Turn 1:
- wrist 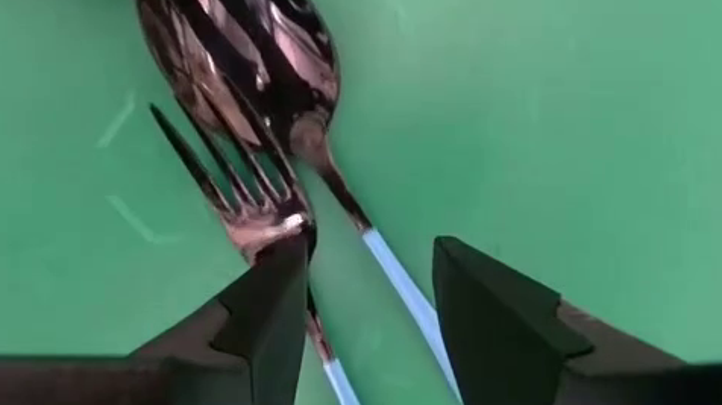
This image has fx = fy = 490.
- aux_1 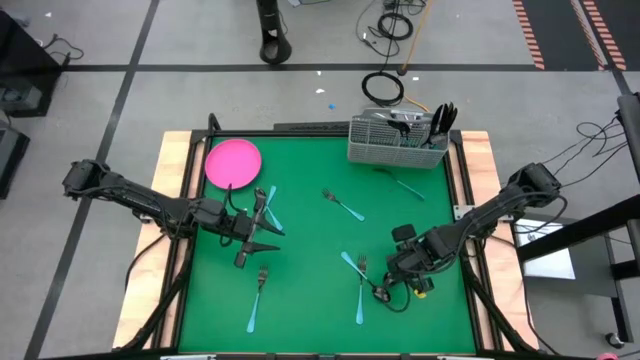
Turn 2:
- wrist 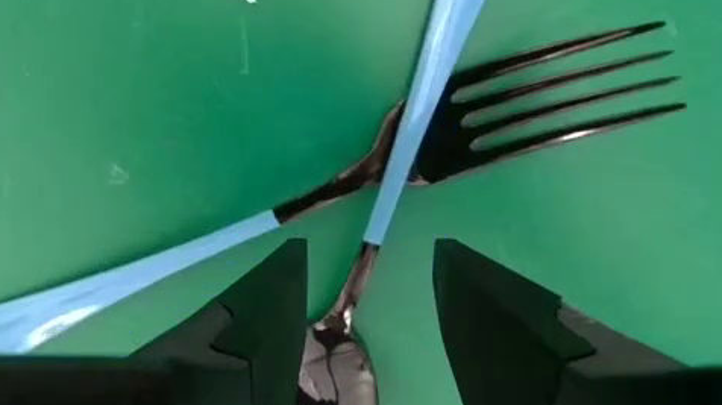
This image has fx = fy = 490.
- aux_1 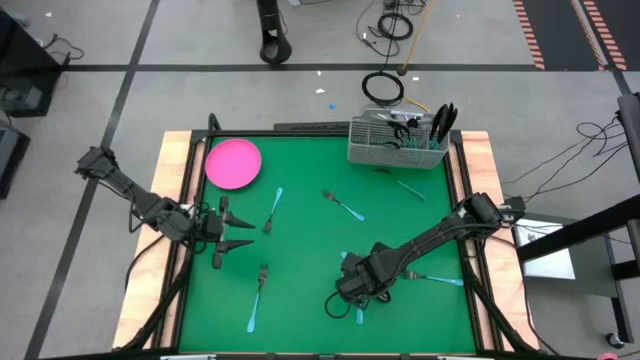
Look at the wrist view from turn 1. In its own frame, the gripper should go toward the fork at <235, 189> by 3.6 cm left and 0.1 cm up.
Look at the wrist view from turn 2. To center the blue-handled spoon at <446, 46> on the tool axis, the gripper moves 1.9 cm right and 4.1 cm up.
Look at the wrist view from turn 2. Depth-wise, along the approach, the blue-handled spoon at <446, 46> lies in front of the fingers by 2.9 cm.
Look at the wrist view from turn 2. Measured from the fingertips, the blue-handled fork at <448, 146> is 3.7 cm away.
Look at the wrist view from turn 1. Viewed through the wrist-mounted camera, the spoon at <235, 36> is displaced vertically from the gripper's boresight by 4.3 cm up.
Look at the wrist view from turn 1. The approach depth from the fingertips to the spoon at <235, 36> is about 2.8 cm.
